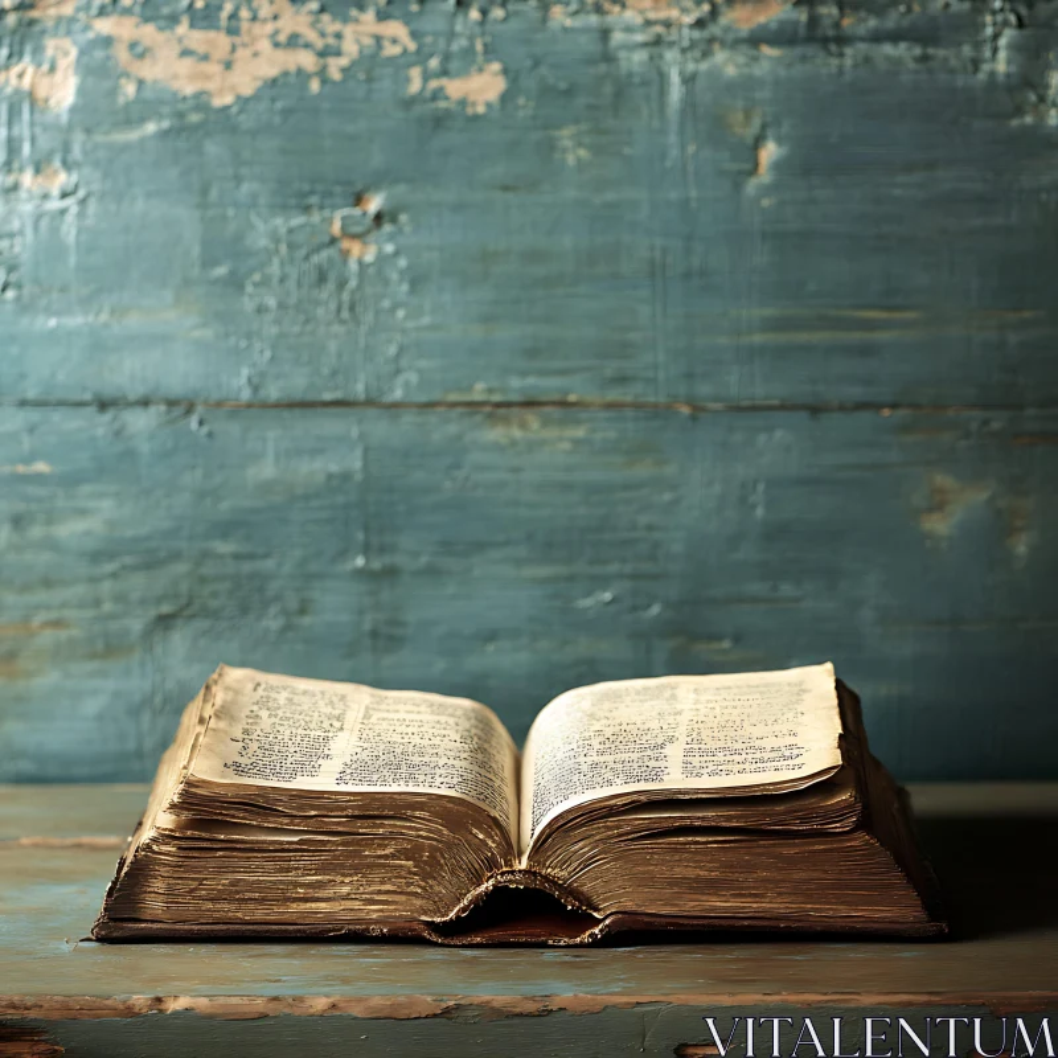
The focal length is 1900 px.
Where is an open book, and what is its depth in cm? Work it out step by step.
Location: (517, 823)
Edge pixels: (140, 823), (901, 810)
Size in the image = √((901 - 140)² + (823 - 810)²) = 761 px
Real size ≈ 33.1 cm
Depth = focal length × real size / size in the image = 1900 × 33.1 / 761 = 82.6 cm
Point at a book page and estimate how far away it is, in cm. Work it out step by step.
Location: (357, 742)
Edge pixels: (209, 721), (516, 761)
Size in the image = √((516 - 209)² + (761 - 721)²) = 310 px
Real size ≈ 14.5 cm
Depth = focal length × real size / size in the image = 1900 × 14.5 / 310 = 88.9 cm
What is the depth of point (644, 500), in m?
1.081
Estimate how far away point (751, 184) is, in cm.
106.6
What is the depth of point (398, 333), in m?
1.071
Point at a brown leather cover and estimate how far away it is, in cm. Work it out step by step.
Location: (574, 925)
Edge pixels: (98, 938), (918, 852)
Size in the image = √((918 - 98)² + (938 - 852)²) = 824 px
Real size ≈ 35.7 cm
Depth = focal length × real size / size in the image = 1900 × 35.7 / 824 = 82.3 cm
